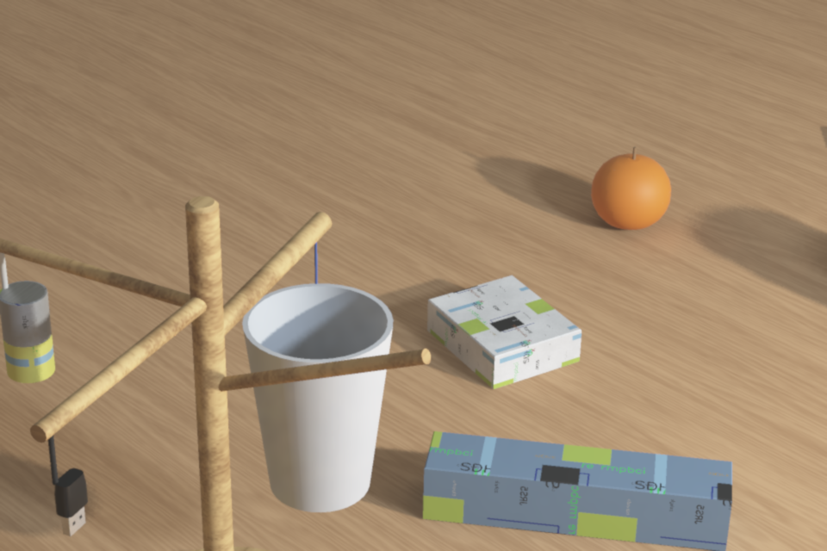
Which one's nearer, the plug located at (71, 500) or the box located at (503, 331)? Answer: plug
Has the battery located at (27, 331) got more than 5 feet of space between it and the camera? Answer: No.
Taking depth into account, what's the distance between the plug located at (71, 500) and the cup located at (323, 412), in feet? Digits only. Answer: 0.6
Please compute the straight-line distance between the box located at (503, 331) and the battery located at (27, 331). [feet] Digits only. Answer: 1.3
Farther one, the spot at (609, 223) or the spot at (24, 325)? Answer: spot at (609, 223)
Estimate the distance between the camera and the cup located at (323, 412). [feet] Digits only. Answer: 3.1
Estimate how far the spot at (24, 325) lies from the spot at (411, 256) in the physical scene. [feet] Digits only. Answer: 1.6
